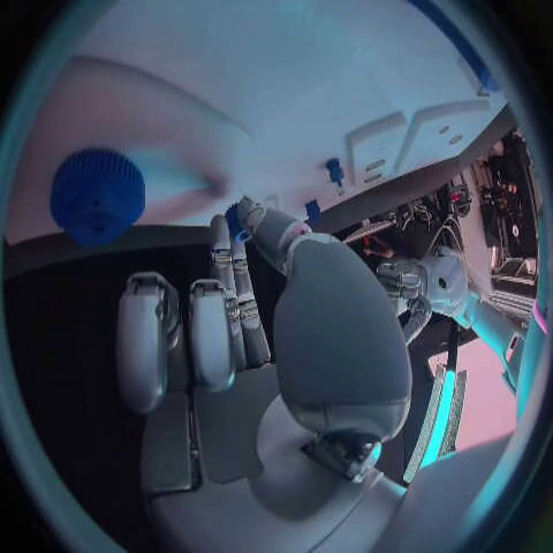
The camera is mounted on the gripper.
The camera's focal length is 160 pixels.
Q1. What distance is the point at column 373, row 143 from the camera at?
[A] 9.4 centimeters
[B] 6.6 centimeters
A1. A

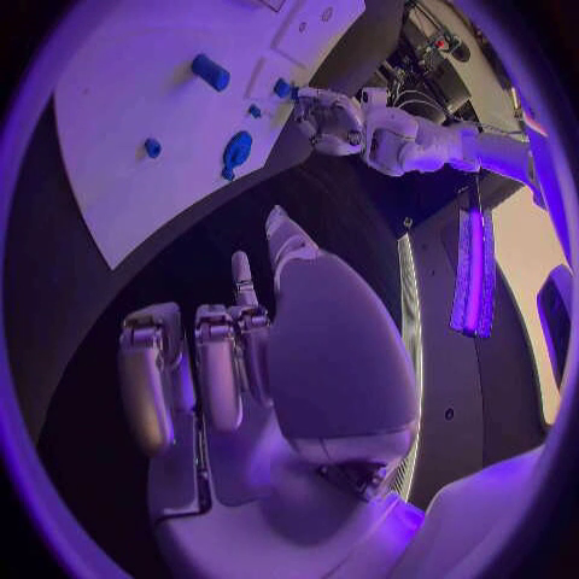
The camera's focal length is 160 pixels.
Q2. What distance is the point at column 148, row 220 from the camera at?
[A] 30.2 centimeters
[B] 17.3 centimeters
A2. B

